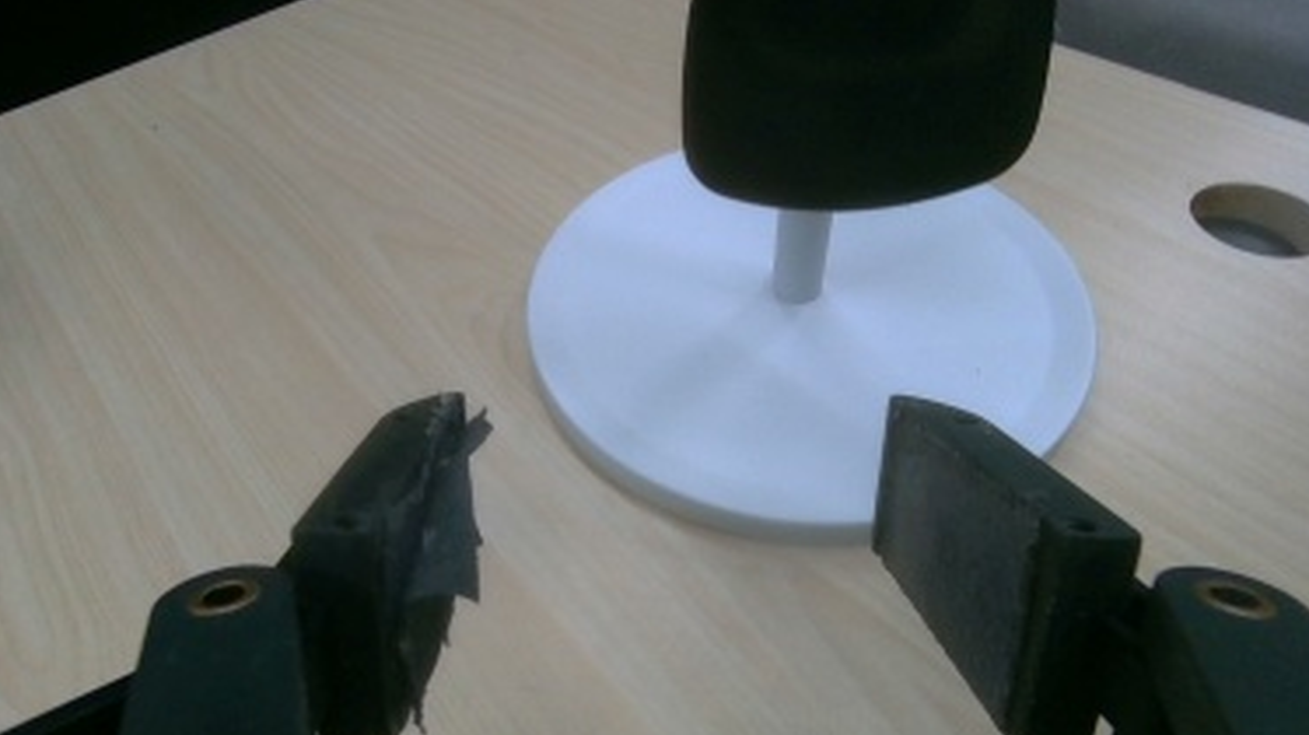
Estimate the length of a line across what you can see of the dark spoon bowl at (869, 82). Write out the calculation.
Real span ≈ 7.9 cm
Opposite edges: (684, 92), (1041, 92)
Span in the image = 1041 - 684 = 357 px
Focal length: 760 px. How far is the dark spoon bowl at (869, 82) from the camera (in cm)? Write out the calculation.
Depth = focal length * real span / span in the image = 760 * 7.9 / 357 = 16.8 cm
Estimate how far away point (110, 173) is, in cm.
41.0
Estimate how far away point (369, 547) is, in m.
0.069
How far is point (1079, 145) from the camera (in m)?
0.351
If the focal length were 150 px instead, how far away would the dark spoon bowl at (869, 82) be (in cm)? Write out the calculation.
Depth = focal length * real span / span in the image = 150 * 7.9 / 357 = 3.3 cm
